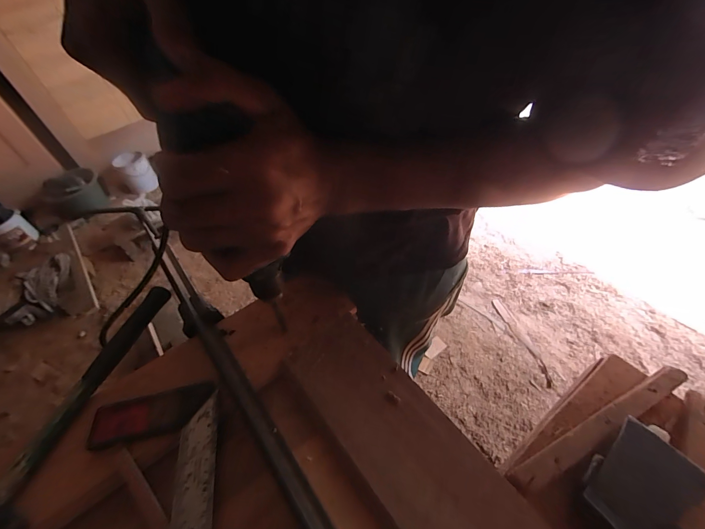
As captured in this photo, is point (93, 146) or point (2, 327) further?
point (93, 146)

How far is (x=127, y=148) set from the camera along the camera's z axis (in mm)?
1875

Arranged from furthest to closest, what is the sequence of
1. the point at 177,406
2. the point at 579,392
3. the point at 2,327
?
the point at 2,327, the point at 579,392, the point at 177,406

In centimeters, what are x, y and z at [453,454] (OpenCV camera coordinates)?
(9.6, 18.1, 31.7)

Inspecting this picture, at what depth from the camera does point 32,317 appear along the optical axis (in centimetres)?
136.4

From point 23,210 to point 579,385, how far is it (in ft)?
7.783

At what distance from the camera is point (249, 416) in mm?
348

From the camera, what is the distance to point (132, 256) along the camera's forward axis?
1.552 meters

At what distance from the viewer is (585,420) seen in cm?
37.1

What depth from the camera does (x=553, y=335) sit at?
1.229 m

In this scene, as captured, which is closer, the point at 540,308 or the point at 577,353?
the point at 577,353

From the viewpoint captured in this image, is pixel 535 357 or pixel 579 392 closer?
pixel 579 392

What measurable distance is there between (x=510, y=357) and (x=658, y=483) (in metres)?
0.926

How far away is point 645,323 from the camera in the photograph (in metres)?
1.220

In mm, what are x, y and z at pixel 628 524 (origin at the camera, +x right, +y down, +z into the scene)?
(234, 221, 283)

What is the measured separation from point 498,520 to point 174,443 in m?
0.305

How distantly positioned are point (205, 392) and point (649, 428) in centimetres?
46.8

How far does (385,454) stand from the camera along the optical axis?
1.037 ft

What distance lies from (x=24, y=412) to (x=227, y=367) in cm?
133.9

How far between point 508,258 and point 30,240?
2347 millimetres

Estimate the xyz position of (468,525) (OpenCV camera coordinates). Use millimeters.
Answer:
(97, 219, 279)

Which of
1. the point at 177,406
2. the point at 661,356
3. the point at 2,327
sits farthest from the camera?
the point at 2,327

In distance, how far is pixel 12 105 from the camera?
5.306ft
